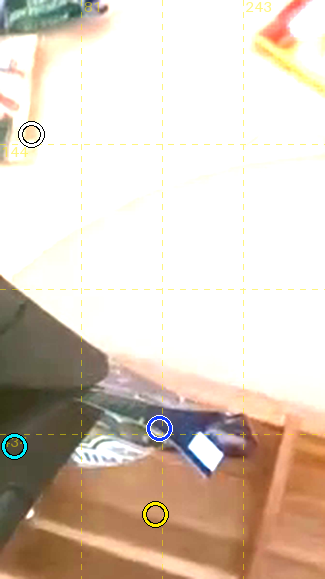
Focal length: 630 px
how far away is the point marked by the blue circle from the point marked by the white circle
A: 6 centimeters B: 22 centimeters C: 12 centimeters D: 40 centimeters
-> B
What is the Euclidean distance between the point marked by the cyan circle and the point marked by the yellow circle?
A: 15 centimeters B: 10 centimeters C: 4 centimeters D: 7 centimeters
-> A
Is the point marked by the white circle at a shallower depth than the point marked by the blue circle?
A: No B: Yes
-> A
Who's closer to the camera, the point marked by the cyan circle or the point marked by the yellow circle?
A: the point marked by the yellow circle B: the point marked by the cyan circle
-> B
